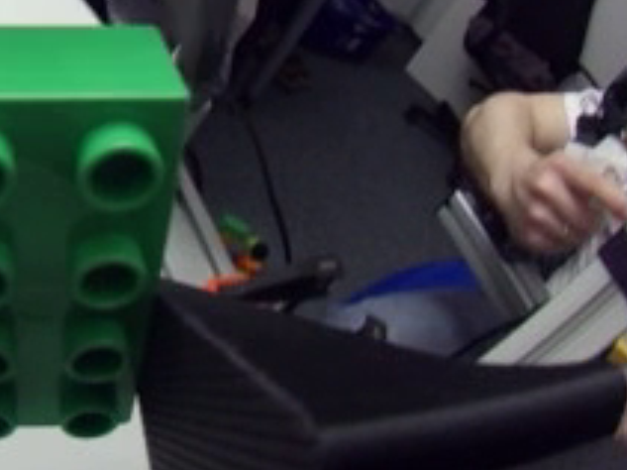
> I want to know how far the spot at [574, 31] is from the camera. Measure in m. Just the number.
3.03
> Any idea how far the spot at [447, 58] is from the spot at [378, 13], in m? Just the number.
0.56
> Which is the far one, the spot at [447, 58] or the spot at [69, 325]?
spot at [447, 58]
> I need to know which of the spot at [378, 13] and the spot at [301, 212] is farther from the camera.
spot at [378, 13]
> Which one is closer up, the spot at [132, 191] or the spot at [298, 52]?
spot at [132, 191]
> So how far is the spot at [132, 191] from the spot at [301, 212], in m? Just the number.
1.94
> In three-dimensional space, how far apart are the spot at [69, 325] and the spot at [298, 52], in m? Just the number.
2.78
